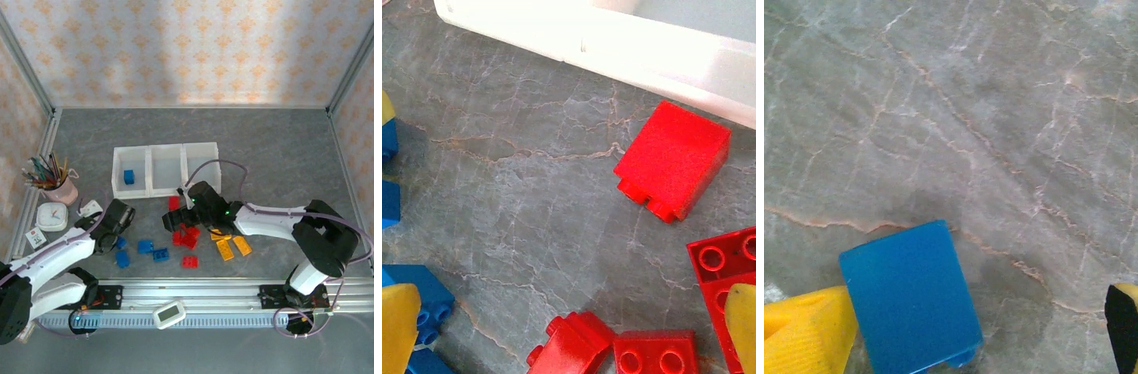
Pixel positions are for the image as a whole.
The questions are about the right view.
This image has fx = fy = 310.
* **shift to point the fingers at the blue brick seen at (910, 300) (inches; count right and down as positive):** [-0.8, -0.1]
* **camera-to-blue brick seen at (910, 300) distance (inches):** 3.5
